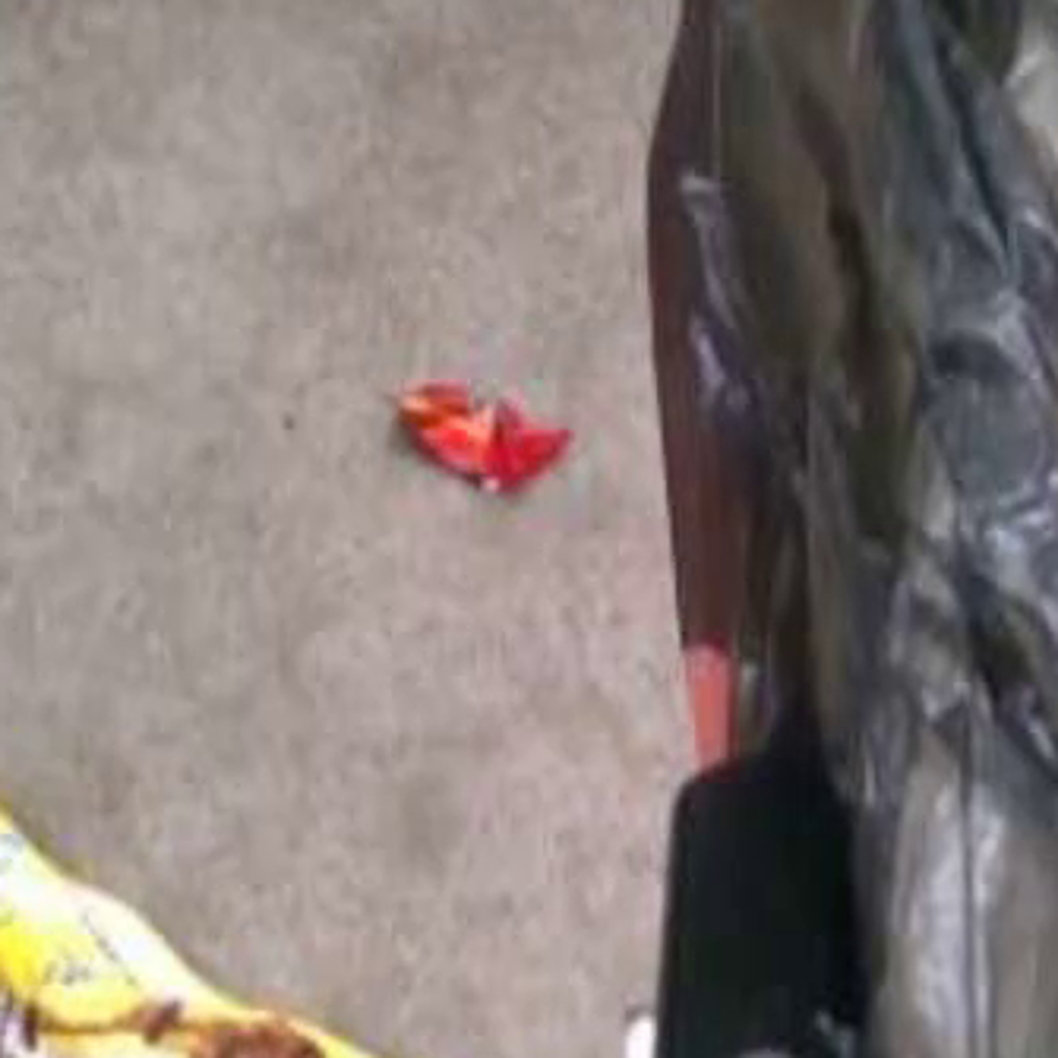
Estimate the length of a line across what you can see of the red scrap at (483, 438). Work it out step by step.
Physical span ≈ 6.7 cm
Edge pixels: (399, 396), (549, 471)
Apparent span = sqrt((549 - 399)^2 + (471 - 396)^2) = 168 px
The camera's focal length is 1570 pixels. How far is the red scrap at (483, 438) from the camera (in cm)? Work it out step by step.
Depth = focal length * physical span / apparent span = 1570 * 6.7 / 168 = 62.6 cm
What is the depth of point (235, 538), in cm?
60.0
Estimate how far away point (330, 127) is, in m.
0.76
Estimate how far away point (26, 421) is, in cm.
60.0
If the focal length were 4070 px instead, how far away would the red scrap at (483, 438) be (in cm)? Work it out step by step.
Depth = focal length * physical span / apparent span = 4070 * 6.7 / 168 = 162.3 cm
